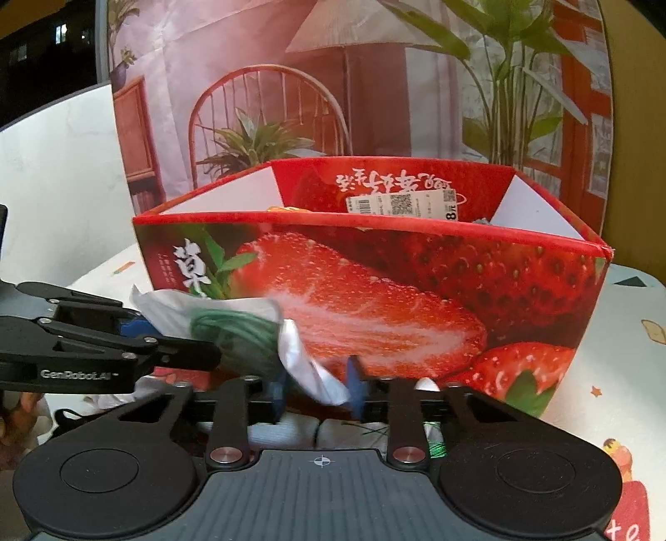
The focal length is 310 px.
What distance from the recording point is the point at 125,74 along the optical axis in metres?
0.617

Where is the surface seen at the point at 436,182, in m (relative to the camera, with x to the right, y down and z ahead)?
(0.132, -0.122, 0.317)

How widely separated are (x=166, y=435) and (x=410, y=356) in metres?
0.143

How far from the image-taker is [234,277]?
19.2 centimetres

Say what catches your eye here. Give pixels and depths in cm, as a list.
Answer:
- white price sticker (402, 204): 34.4 cm

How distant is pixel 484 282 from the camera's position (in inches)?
5.23

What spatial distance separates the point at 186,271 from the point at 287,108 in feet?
1.598

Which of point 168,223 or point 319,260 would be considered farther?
point 168,223

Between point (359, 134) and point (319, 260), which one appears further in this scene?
point (359, 134)

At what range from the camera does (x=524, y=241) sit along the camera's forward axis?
11.5 cm

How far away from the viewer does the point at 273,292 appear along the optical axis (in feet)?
0.609

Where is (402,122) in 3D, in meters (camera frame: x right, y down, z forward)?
(0.151, -0.303, 0.483)

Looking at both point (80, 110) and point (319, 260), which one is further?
point (80, 110)

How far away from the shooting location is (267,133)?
0.589m

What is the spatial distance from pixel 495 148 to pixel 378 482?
1.861ft

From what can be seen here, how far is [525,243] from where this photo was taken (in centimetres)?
11.5

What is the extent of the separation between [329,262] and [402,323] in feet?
0.167

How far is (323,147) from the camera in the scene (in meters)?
0.567
